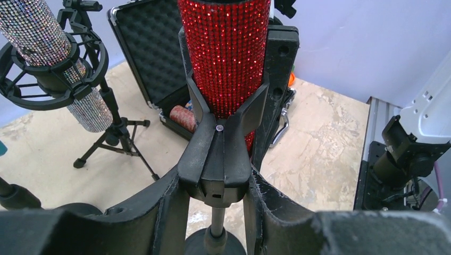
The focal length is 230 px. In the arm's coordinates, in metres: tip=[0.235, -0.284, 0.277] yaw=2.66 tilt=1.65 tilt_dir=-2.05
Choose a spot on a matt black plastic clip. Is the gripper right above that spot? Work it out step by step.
Matt black plastic clip: at (220, 154)
Going straight down, the gripper lands at: (216, 166)
Offset right in the picture ≈ 0.002 m
Offset up in the picture ≈ -0.016 m (measured parallel to the ground, though from here the point appears above the landing spot)
Picture right, in the arm's axes = (cos(yaw), sin(yaw)) = (cos(2.66), sin(2.66)) = (-0.886, 0.463)
Picture up, in the arm's axes = (-sin(yaw), cos(yaw)) = (-0.463, -0.886)
Move = offset right × picture right + offset up × picture up = 0.002 × (-0.886, 0.463) + (-0.016) × (-0.463, -0.886) = (0.006, 0.015) m
New position = tip + move = (0.235, -0.284) + (0.006, 0.015) = (0.241, -0.269) m
Distance to move = √(0.006² + 0.015²) = 0.016 m
Lined up (within 0.02 m)? 0.016 < 0.02, so yes
